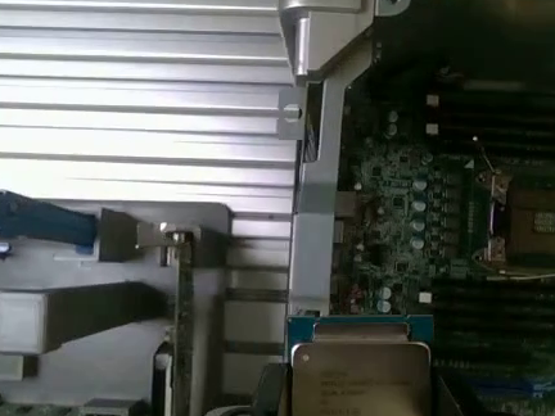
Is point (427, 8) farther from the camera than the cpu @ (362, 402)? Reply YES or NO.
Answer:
YES
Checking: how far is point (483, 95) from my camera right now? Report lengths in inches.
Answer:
The camera is 14 inches from point (483, 95).
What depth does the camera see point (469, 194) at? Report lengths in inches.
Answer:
Roughly 14 inches.
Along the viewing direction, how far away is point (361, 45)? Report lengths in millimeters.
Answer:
233 millimeters, roughly.
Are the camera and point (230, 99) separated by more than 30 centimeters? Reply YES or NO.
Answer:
YES
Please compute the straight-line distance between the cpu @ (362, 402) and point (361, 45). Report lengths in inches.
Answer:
My estimate is 6 inches.
